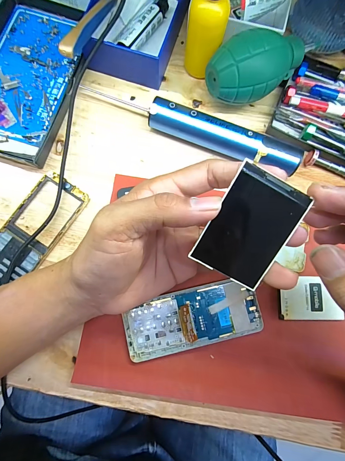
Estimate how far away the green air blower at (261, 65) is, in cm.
24.6
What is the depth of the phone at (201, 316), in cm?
22.6
